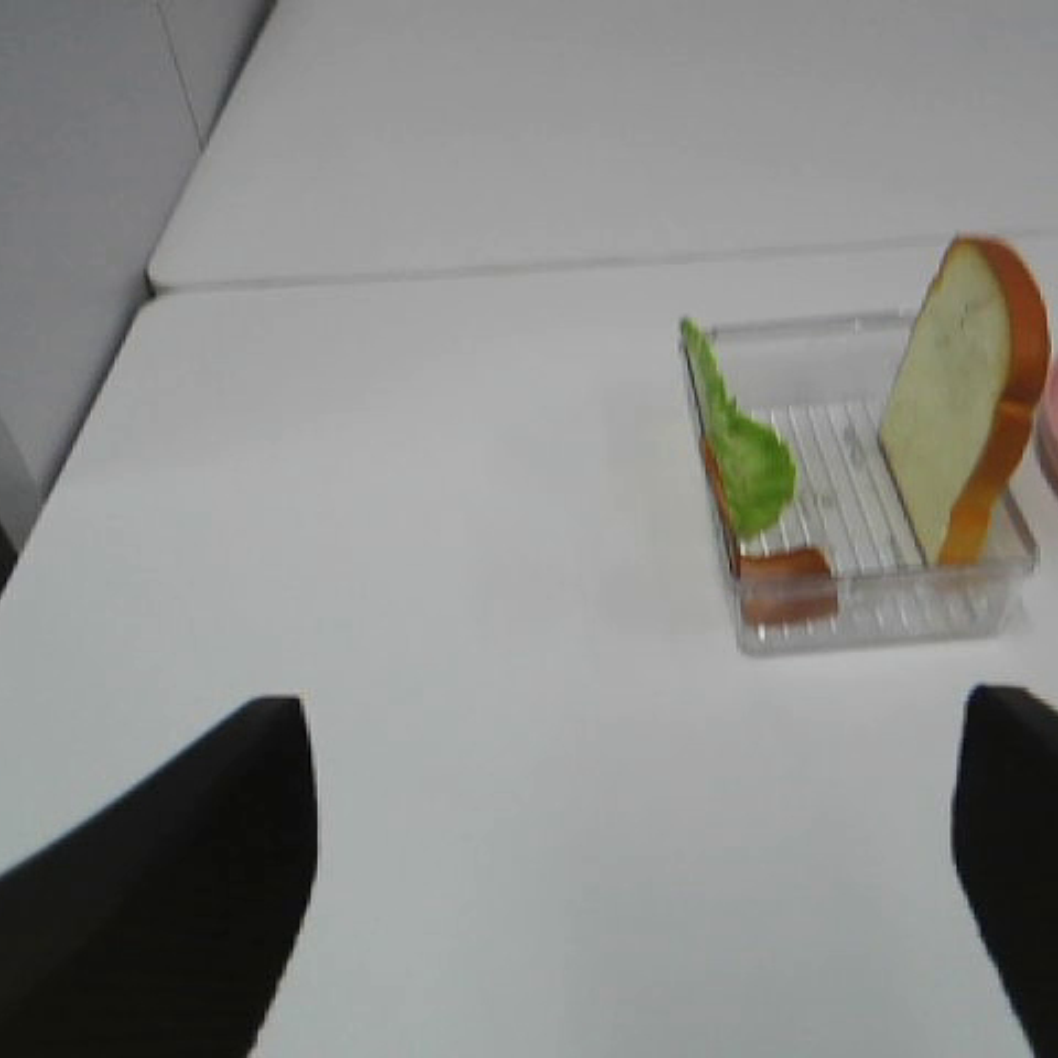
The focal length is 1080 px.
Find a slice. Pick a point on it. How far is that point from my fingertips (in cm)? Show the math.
Where the fingertips would meet: pixel (630, 767), depth ≈ 12.1 cm
Slice: pixel (955, 428), depth ≈ 49.4 cm
Forward = object depth - fingertip depth = 49.4 - 12.1 = 37.3 cm
Right of the fingertips ≈ 14.7 cm
Down from the fingertips ≈ -5.5 cm
Straight-line distance = sqrt(forward^2 + right^2 + down^2) = sqrt(37.3^2 + 14.7^2 + (-5.5)^2) = 40.5 cm
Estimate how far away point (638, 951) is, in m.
0.39
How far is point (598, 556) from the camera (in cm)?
53.9
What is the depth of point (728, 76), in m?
0.98
